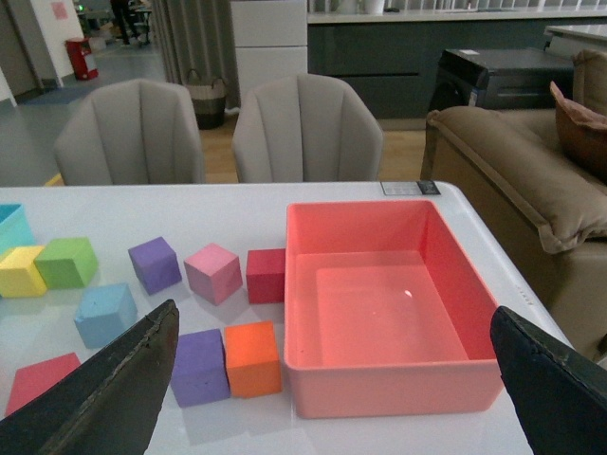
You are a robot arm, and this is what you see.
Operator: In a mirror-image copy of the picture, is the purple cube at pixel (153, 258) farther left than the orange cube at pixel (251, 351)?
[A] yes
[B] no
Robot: B
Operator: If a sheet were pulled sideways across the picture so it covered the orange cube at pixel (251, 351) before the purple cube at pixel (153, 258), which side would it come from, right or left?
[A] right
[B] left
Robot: A
